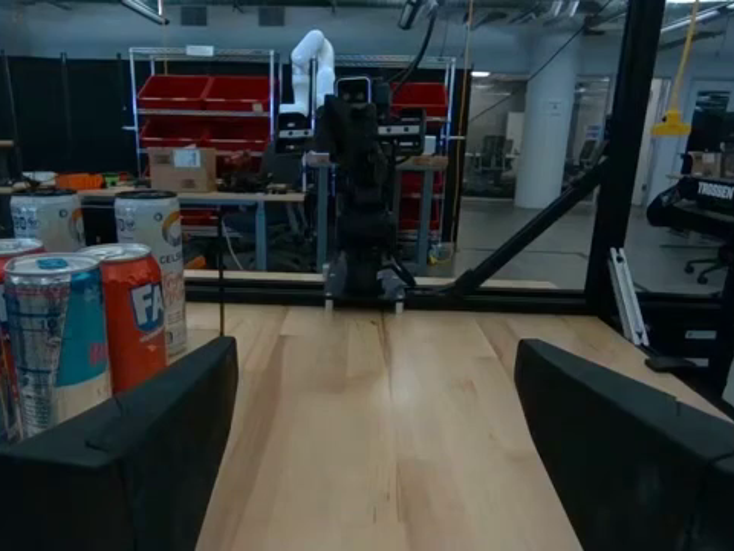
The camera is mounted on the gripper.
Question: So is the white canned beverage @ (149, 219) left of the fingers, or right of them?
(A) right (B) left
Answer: B

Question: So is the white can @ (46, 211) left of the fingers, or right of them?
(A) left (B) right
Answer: A

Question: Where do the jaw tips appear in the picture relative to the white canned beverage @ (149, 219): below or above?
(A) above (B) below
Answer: B

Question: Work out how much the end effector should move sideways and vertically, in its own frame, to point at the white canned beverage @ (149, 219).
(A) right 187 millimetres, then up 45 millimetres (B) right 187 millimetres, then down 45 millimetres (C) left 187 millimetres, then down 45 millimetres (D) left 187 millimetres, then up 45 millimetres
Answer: C

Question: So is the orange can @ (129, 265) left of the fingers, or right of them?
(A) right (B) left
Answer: B

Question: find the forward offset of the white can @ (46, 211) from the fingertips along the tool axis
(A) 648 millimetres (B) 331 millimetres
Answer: B

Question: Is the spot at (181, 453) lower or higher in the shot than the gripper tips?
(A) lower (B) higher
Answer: A

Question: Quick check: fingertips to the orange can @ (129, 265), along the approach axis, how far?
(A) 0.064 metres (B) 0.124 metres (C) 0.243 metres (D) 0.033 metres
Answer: C

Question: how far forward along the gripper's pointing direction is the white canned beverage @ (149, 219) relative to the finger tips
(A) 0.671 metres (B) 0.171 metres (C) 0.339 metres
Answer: C

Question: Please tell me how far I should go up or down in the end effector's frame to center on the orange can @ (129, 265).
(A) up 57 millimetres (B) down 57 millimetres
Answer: B

